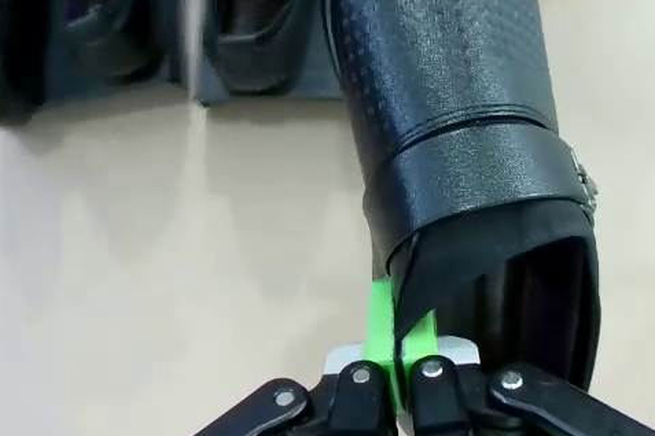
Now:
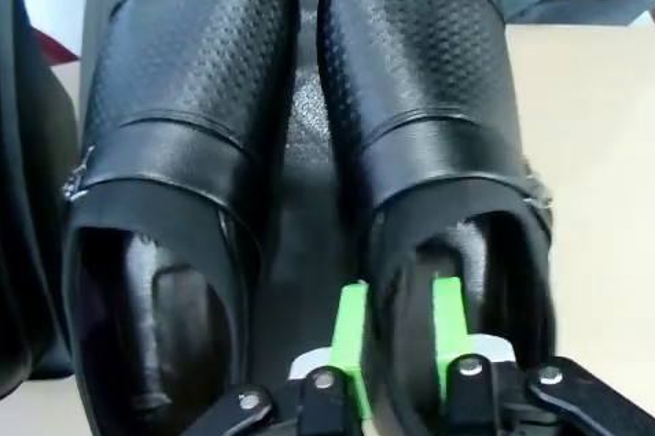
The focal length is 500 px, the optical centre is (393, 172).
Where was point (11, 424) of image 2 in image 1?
[91, 171]
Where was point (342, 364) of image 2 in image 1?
on the gripper
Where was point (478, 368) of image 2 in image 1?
on the gripper
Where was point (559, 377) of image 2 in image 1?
on the gripper
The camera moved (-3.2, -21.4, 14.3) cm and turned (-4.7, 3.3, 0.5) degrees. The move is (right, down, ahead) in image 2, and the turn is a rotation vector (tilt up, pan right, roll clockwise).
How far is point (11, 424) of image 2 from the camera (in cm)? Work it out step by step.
Same point in image 1: (91, 171)
Lens distortion: too large to triangulate
Estimated depth ≈ 25.1 cm
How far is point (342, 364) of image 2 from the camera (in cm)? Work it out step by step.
Same point in image 1: it moves with the camera, so can't triangulate
Estimated depth ≈ 10.7 cm
